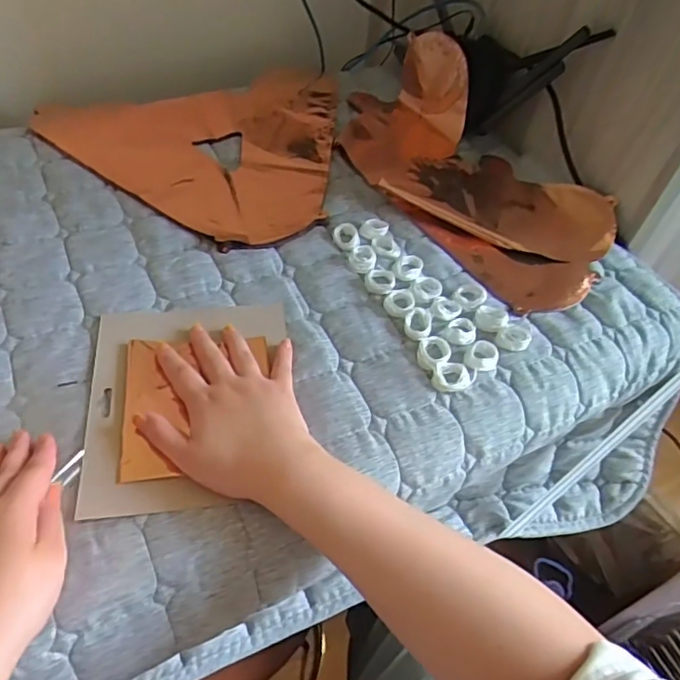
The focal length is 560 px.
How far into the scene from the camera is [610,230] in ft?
2.029

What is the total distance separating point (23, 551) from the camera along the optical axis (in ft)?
1.105

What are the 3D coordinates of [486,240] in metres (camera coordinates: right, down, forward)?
(0.156, -0.106, 0.601)

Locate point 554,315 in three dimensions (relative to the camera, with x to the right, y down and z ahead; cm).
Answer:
(21.1, -2.4, 55.2)

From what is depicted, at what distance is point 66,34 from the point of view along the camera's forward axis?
0.789 m

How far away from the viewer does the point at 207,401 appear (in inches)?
16.99

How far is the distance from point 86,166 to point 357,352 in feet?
1.263

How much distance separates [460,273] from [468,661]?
0.361m

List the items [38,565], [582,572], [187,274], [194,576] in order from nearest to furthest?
[38,565] < [194,576] < [187,274] < [582,572]

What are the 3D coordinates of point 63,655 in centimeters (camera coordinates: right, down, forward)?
(-18.2, 20.7, 37.0)

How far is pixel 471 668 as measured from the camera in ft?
1.156

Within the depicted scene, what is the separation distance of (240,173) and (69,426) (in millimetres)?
353

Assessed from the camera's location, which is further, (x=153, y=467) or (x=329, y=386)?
(x=329, y=386)

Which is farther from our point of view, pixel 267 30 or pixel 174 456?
pixel 267 30

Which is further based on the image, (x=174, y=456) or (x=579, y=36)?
(x=579, y=36)

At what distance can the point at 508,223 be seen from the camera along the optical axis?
0.640 m

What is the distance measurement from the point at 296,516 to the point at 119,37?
0.758 metres

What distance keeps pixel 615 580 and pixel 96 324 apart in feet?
3.227

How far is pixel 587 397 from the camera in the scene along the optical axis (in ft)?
1.727

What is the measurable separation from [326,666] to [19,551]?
2.706ft

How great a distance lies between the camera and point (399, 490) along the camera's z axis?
459mm

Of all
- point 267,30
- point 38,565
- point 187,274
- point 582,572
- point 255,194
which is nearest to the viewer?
point 38,565

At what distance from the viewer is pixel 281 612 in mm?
553
